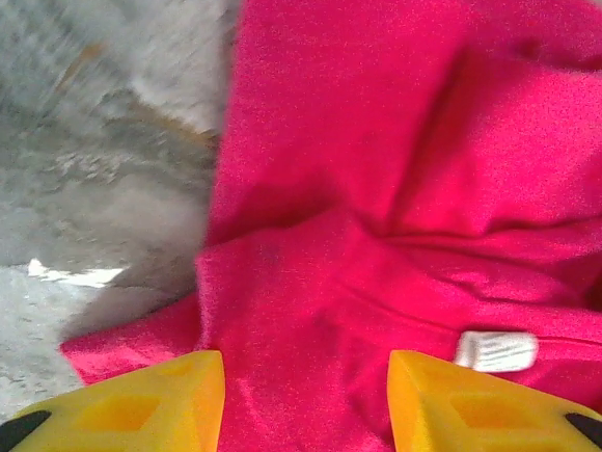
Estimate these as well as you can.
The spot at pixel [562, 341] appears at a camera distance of 15.2 cm.
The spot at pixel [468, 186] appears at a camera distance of 11.8 cm.
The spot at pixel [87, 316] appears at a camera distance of 10.7 cm.
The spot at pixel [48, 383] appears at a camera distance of 11.1 cm.
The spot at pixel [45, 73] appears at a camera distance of 7.8 cm.
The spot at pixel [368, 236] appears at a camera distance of 12.0 cm.
